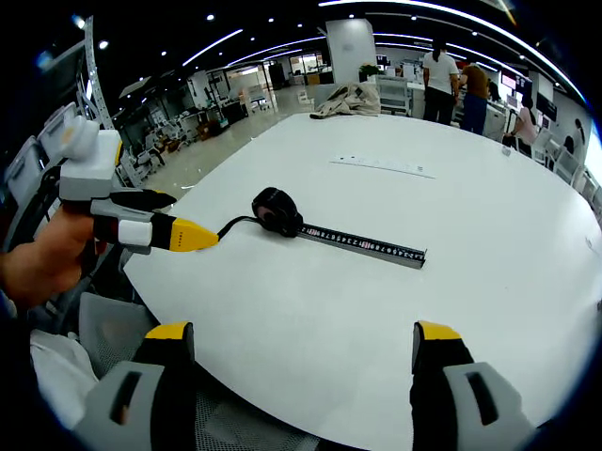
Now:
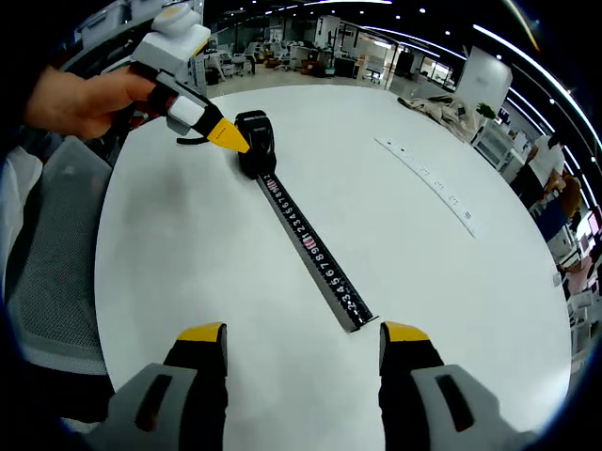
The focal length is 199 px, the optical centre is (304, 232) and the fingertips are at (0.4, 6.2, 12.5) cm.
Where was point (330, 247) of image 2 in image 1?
[378, 237]
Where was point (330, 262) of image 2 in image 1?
[384, 245]
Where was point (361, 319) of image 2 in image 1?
[421, 256]
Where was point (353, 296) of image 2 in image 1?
[408, 251]
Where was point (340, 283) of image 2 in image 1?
[397, 250]
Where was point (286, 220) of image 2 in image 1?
[343, 243]
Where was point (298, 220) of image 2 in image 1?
[349, 238]
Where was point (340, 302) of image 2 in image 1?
[405, 257]
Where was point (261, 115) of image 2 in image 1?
[275, 190]
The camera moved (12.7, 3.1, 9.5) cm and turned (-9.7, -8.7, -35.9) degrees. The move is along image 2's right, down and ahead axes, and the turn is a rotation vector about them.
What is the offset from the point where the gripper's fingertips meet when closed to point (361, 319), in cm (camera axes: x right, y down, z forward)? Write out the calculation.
In image 1: (421, 256)
Lens distortion: too large to triangulate
Depth by eye: about 16.7 cm
Right of the camera: about 5.3 cm
Down from the camera: about 8.0 cm
From the fingertips = (right, down, depth) - fingertips = (5.3, 8.0, 16.7) - (0.4, 6.2, 12.5) = (4.9, 1.8, 4.2) cm
Between the fingers? no
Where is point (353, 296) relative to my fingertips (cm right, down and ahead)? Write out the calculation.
In image 1: (408, 251)
Lens distortion: too large to triangulate
Depth by eye: about 18.0 cm
Right of the camera: about 4.6 cm
Down from the camera: about 6.1 cm
From the fingertips = (right, down, depth) - fingertips = (4.6, 6.1, 18.0) - (0.4, 6.2, 12.5) = (4.2, -0.1, 5.5) cm
Between the fingers? no
